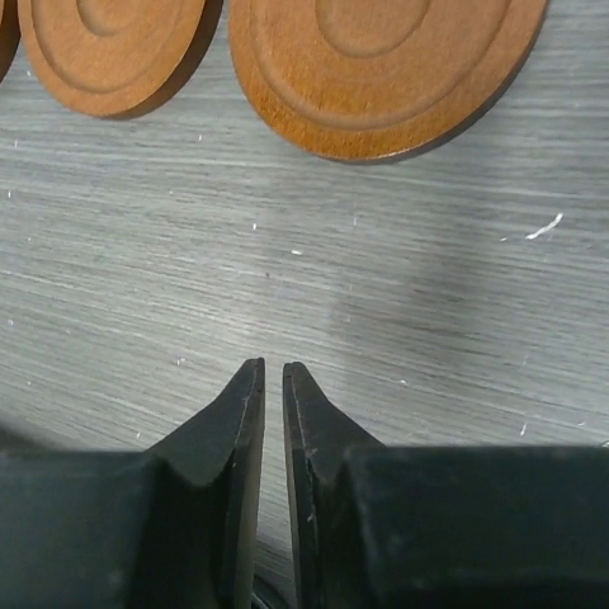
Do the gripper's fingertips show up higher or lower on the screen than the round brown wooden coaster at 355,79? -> lower
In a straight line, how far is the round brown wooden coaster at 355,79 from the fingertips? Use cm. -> about 10.4 cm
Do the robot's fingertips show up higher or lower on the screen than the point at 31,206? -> lower
